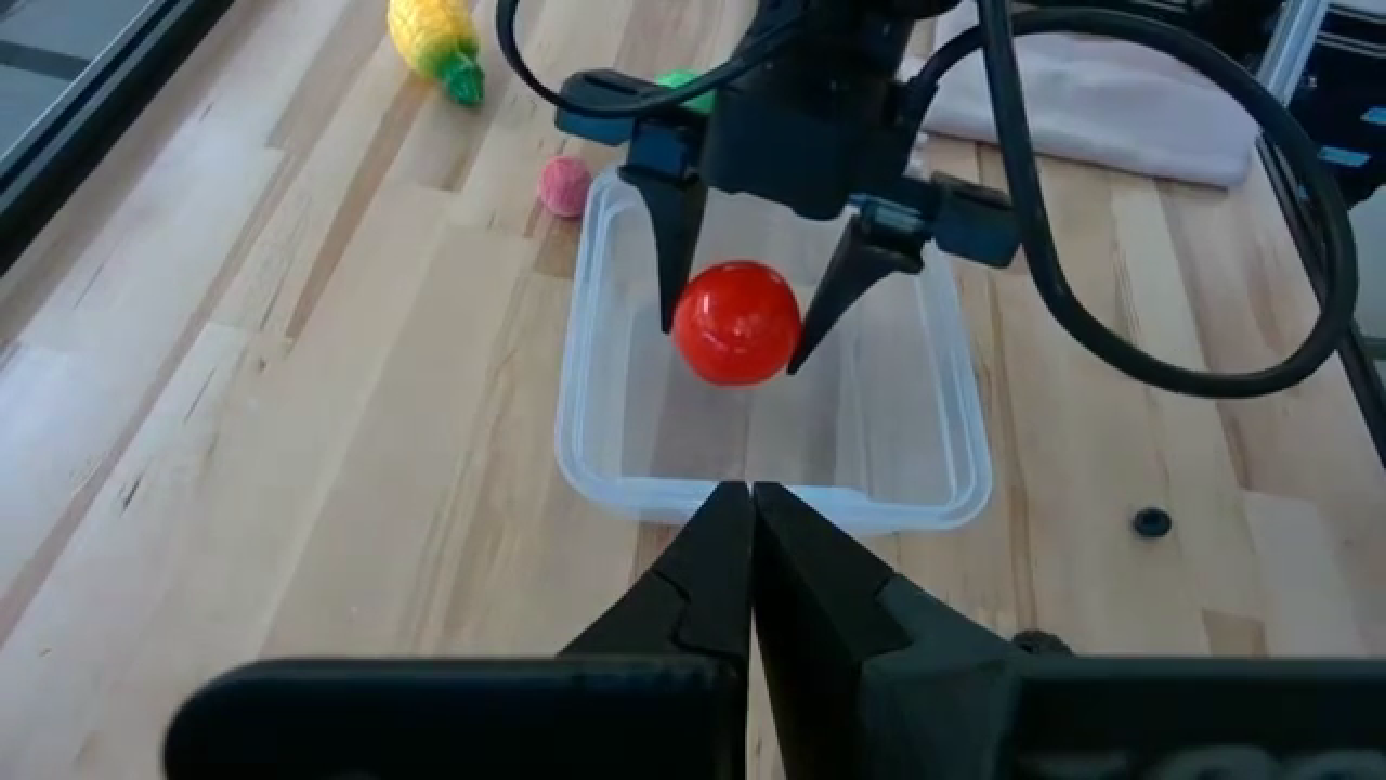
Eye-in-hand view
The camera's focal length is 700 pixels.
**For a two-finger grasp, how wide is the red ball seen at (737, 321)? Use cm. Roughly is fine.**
6 cm wide.

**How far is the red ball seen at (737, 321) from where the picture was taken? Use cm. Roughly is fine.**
I'd estimate 31 cm.

